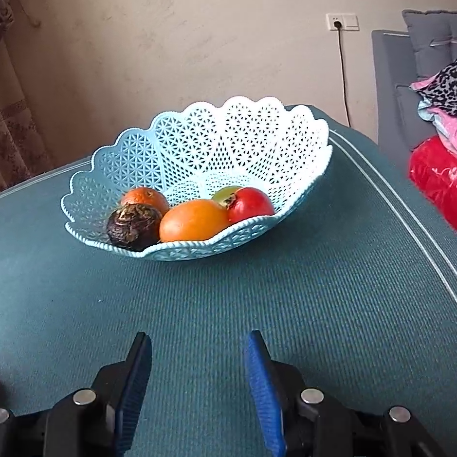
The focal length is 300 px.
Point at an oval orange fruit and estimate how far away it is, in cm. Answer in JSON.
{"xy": [153, 197], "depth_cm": 22.8}
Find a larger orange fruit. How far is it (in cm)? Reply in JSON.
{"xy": [196, 220], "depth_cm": 17.5}
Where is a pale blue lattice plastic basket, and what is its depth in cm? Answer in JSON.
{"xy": [191, 154], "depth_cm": 30.2}
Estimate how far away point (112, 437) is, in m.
0.066
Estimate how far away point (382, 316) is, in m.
0.144
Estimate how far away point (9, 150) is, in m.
0.923
